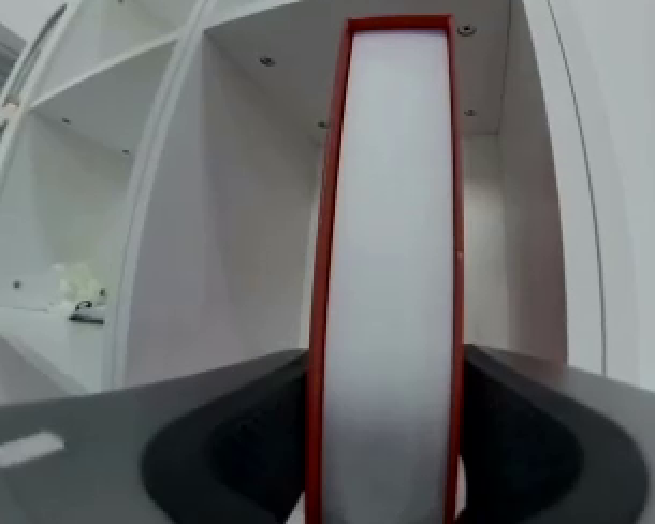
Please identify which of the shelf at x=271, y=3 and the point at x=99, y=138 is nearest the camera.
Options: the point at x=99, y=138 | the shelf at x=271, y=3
the shelf at x=271, y=3
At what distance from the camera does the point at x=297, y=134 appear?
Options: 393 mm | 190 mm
393 mm
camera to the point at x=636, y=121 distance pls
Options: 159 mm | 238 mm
238 mm
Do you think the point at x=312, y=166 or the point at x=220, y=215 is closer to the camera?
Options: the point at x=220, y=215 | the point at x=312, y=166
the point at x=220, y=215
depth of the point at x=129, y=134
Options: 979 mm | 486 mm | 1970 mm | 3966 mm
486 mm
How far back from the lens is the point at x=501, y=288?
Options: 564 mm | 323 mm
323 mm
